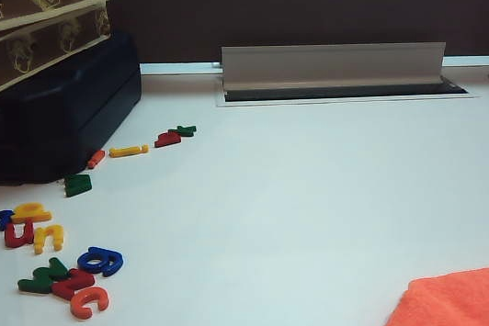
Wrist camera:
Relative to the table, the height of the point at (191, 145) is 0 centimetres.
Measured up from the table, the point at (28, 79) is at 9 centimetres.
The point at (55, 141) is 4 centimetres above the table.
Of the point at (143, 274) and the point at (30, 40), the point at (143, 274) is lower.
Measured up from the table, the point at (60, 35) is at 11 centimetres.
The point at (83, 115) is 5 centimetres above the table.
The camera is 22 centimetres above the table.
